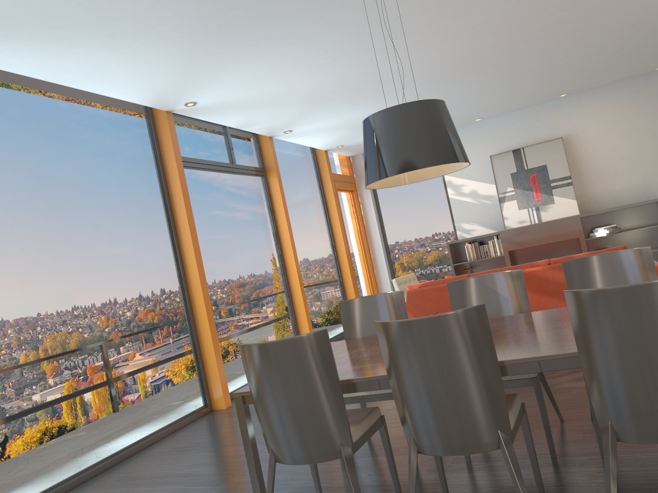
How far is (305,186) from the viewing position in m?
9.24

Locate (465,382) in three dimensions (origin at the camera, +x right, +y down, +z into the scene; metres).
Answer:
(0.53, 0.55, 2.23)

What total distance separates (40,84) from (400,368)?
408 centimetres

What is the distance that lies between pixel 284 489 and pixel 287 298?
463 centimetres

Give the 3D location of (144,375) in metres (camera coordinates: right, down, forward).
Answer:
(-1.67, 1.22, 5.16)

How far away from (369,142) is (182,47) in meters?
2.31

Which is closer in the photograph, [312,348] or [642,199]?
[312,348]

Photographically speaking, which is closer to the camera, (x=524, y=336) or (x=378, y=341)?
(x=524, y=336)

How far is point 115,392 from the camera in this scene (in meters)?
4.82

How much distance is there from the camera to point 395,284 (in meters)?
8.04

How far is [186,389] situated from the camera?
563cm

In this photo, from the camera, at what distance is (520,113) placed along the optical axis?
987 centimetres

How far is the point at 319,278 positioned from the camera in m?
8.98

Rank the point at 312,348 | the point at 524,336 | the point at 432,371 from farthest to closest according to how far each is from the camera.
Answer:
1. the point at 524,336
2. the point at 312,348
3. the point at 432,371

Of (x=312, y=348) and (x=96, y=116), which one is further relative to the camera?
(x=96, y=116)

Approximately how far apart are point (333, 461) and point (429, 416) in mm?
1551

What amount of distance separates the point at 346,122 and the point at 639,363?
656cm

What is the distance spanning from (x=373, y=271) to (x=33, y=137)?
7.10 metres

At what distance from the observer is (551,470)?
2.86 m

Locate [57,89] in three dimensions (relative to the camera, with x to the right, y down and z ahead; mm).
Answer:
(-2347, -1315, 4926)

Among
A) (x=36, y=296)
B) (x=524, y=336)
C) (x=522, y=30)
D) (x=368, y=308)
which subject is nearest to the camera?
(x=524, y=336)

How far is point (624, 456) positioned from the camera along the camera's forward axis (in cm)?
284

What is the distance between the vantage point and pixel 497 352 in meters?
2.51
